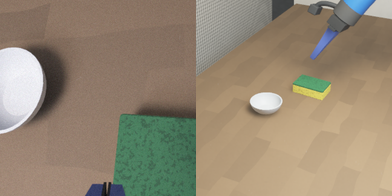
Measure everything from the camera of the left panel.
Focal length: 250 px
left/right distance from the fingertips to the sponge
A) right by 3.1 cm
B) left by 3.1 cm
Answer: A
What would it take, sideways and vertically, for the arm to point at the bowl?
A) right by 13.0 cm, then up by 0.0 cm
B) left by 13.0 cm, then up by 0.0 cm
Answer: B
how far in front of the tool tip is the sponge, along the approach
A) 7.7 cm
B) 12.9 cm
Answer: A
